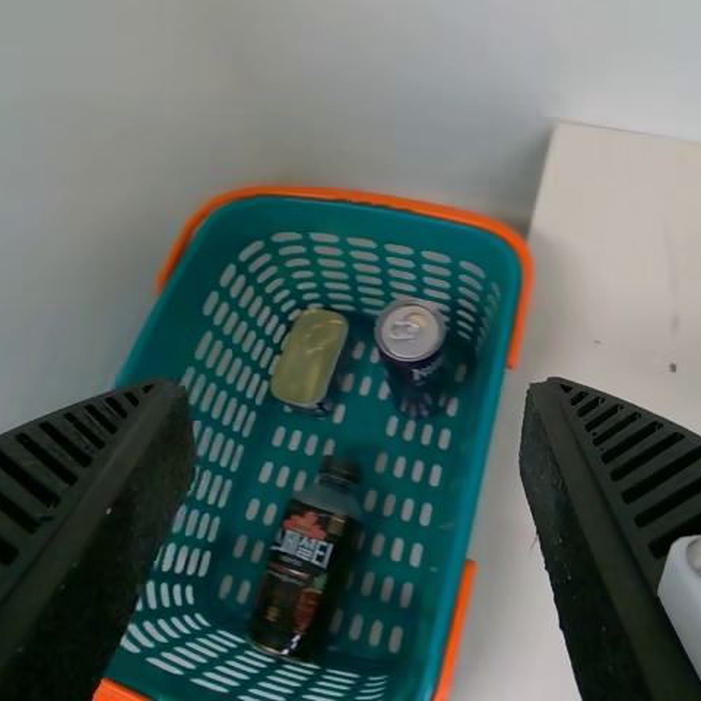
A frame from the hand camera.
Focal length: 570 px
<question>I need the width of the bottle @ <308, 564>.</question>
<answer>6.8 centimeters</answer>
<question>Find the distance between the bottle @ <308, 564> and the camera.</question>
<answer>46.2 centimeters</answer>
